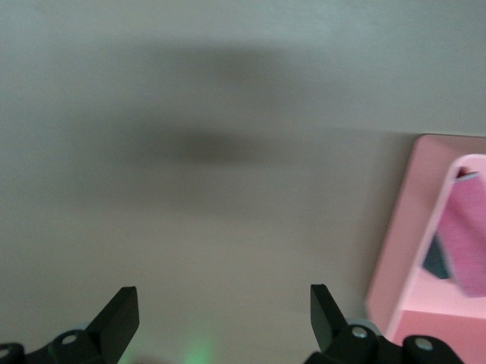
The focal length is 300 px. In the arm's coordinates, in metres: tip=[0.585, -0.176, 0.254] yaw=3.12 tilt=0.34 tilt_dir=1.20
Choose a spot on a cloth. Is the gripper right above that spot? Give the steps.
Cloth: pixel (465, 246)
Spot straight below the gripper: (257, 148)
Offset right in the image ≈ 0.268 m
Offset up in the image ≈ -0.105 m
Image right, in the arm's axes = (cos(yaw), sin(yaw)) = (cos(3.12), sin(3.12)) = (-1.000, 0.022)
Image up, in the arm's axes = (-sin(yaw), cos(yaw)) = (-0.022, -1.000)
Move = offset right × image right + offset up × image up = 0.268 × (-1.000, 0.022) + (-0.105) × (-0.022, -1.000) = (-0.266, 0.111) m
New position = tip + move = (0.585, -0.176) + (-0.266, 0.111) = (0.319, -0.065) m
Distance to move = √((-0.266)² + 0.111²) = 0.288 m
Lined up (within 0.02 m)? 0.288 ≥ 0.02, so no
